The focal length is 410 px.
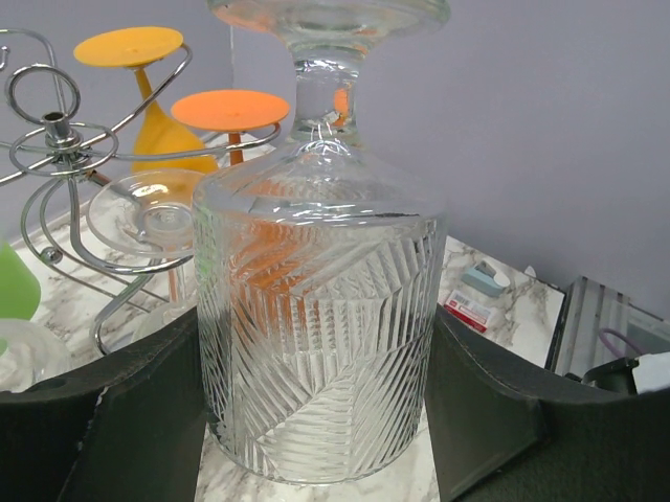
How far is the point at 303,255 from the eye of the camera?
0.282 feet

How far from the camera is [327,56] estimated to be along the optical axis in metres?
0.093

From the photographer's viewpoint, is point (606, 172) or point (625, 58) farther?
point (606, 172)

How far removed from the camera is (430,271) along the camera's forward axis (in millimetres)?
102

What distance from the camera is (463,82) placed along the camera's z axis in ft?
2.004

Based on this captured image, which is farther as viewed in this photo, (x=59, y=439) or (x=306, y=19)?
(x=306, y=19)

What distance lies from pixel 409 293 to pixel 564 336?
62.4 centimetres

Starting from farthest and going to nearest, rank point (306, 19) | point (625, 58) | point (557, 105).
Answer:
1. point (557, 105)
2. point (625, 58)
3. point (306, 19)

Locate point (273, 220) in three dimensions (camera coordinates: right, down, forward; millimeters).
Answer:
(-13, -7, 84)

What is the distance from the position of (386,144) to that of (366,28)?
2.205 ft

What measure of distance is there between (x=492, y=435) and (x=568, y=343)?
2.053 ft

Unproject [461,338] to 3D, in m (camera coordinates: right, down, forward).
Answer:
(0.031, 0.021, 0.104)

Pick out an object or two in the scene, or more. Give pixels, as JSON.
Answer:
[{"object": "wine glass", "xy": [319, 314]}]

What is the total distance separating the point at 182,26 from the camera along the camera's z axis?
67.2cm

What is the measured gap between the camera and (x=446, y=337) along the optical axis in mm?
109

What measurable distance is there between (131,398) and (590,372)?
1.580ft

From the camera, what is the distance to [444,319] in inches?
4.75

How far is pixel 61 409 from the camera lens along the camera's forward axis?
0.200ft
